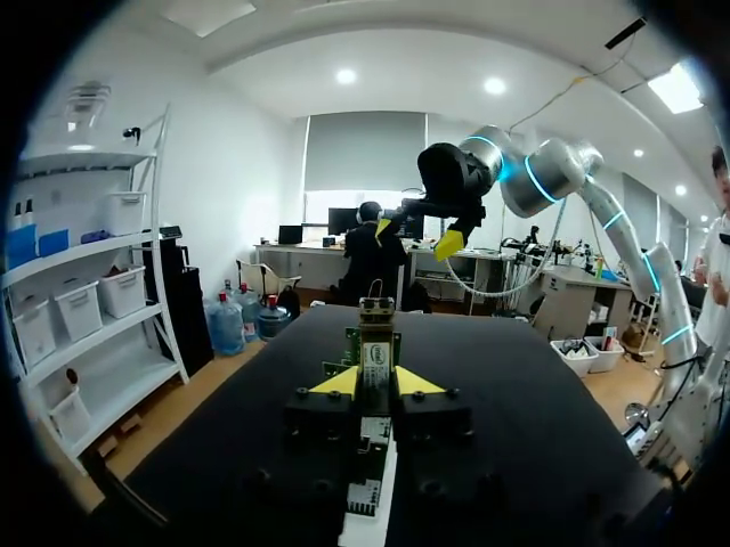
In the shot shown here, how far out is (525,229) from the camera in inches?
102.43

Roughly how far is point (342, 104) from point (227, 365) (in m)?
3.104

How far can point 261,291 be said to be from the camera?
196.0 cm

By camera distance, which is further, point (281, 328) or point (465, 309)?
point (465, 309)

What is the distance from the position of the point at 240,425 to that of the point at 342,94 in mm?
3044

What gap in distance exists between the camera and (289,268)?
328.6 centimetres

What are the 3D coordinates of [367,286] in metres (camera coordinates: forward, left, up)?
(2.061, 0.071, -0.070)

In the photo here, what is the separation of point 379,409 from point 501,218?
10.222ft

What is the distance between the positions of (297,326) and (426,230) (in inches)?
103.17

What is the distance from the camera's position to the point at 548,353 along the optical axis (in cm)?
45.4

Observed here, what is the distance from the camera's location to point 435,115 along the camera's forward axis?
2.542 m

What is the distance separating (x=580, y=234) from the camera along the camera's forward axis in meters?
2.367

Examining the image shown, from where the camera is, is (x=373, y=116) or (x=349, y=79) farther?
(x=373, y=116)

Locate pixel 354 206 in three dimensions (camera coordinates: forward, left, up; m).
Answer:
(3.028, 0.286, 0.936)

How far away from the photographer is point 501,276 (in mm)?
2575

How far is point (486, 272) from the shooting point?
8.757ft
